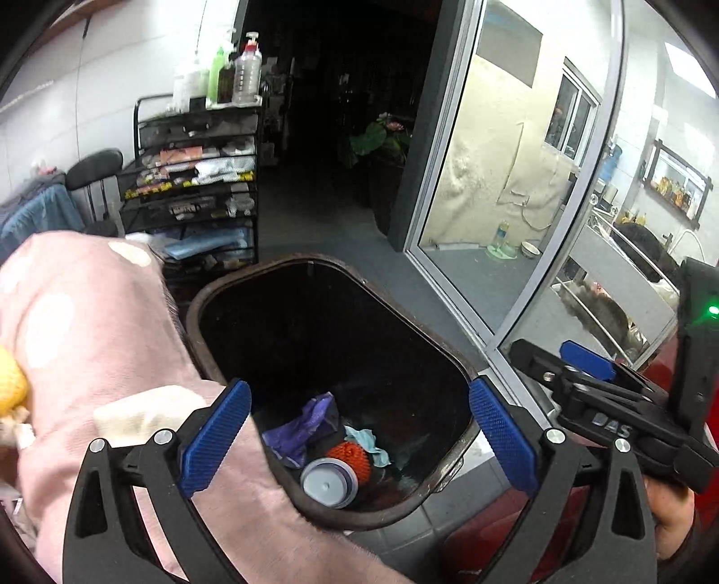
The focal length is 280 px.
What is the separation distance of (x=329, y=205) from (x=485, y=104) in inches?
56.08

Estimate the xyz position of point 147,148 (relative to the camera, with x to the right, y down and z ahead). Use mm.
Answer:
(-529, -380, 449)

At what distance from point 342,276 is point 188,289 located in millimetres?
460

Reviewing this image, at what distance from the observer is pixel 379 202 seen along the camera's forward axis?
199.0 centimetres

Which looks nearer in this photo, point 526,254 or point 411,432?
point 411,432

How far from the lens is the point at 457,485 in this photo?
70.1 cm

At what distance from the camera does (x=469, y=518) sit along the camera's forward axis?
614 millimetres

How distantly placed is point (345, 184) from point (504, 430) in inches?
111.27

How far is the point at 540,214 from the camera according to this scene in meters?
1.89

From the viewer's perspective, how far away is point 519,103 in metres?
1.14

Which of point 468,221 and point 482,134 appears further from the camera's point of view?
point 468,221

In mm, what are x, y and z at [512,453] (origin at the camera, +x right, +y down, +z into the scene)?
(48, 48, 68)

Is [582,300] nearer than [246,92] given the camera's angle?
No

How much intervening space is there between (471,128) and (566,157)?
1214mm

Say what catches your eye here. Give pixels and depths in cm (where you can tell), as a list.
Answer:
- orange spiky ball (353, 456): 41.5 cm
- pink cloth (90, 337)
- purple wrapper (301, 427): 41.4 cm
- brown trash bin (450, 355): 26.9 cm
- grey lid (328, 483): 34.4 cm

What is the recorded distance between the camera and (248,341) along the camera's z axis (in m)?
0.36

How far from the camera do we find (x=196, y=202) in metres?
0.49

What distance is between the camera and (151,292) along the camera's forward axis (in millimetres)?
242
